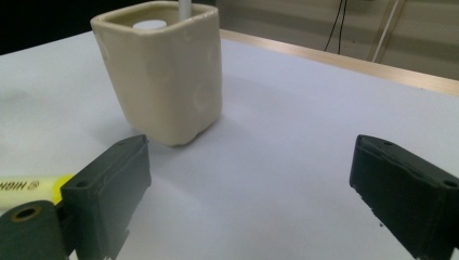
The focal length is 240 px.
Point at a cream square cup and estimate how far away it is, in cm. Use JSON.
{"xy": [162, 61], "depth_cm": 15.9}
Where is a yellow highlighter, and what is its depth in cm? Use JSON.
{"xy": [23, 190], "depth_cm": 16.8}
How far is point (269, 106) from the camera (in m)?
0.268
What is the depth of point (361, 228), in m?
0.156
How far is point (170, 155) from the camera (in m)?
0.212
